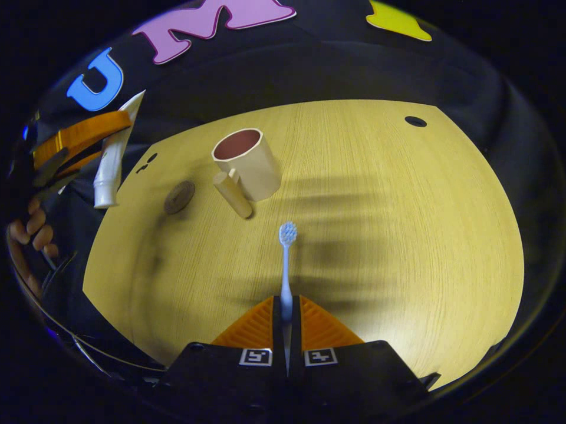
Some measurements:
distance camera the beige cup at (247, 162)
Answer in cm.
It's 23.7 cm away.

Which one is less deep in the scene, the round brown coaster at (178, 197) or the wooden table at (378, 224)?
Should be the wooden table.

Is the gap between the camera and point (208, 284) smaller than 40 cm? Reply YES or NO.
YES

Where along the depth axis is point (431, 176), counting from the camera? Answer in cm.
It's roughly 23.7 cm from the lens.

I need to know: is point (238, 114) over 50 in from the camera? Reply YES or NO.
NO

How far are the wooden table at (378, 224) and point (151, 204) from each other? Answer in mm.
Best guess: 500 mm.

